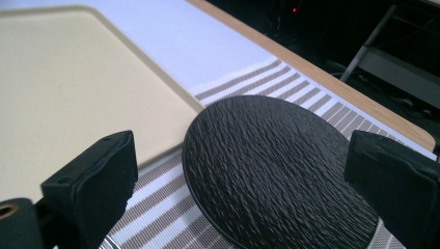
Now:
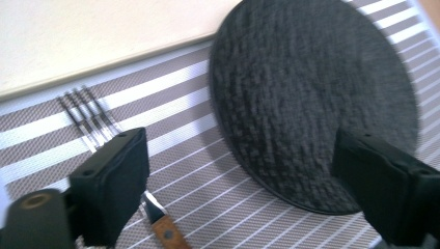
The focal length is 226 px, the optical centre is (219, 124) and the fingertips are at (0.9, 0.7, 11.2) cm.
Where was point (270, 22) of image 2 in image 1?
[223, 123]
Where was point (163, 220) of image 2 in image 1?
out of view
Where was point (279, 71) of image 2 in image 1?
[241, 156]
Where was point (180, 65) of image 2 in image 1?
[159, 173]
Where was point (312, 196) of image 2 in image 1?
out of view
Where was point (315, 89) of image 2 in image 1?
[275, 162]
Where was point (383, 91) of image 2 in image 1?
[327, 149]
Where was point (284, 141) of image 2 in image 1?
[264, 211]
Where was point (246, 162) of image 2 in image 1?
[235, 238]
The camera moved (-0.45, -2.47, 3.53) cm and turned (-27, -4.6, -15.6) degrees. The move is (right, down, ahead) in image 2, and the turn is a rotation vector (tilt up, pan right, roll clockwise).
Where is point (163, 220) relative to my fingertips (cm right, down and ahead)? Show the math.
Match in image 1: out of view, so can't triangulate
Estimated depth ≈ 15.3 cm
Right of the camera = (x − centre x) × depth / focal length = (163 − 219) × 15.3 / 226 = -3.8 cm
Down from the camera = (y − centre y) × depth / focal length = (220 − 124) × 15.3 / 226 = 6.5 cm
Offset = (right, down, depth) − fingertips = (-3.8, 6.5, 15.3) − (0.9, 0.7, 11.2) = (-4.7, 5.8, 4.1) cm
Between the fingers? no
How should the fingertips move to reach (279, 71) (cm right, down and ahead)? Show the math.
Match in image 1: (241, 156)
Lens distortion: small
With the camera's turn undone = (241, 156) rotated by (27, 4.6, 15.6) degrees = (266, 55)
Shift in y = 55 − 71 = -16 px
Pixels from centre = 55 − 124 = -69 px
Depth = (focal length × move down − pixels from centre × move ahead) / shift = (226 × (-2.47) − (-69) × 3.53) / (-16) = (-558.22 − (-243.57)) / (-16) = -314.65 / (-16) = 19.7 cm
Right of the camera = (x − centre x) × depth / focal length = (279 − 219) × 19.7 / 226 = 5.2 cm
Down from the camera = (y − centre y) × depth / focal length = (71 − 124) × 19.7 / 226 = -4.6 cm
Offset = (right, down, depth) − fingertips = (5.2, -4.6, 19.7) − (0.9, 0.7, 11.2) = (4.3, -5.3, 8.5) cm
Between the fingers? no
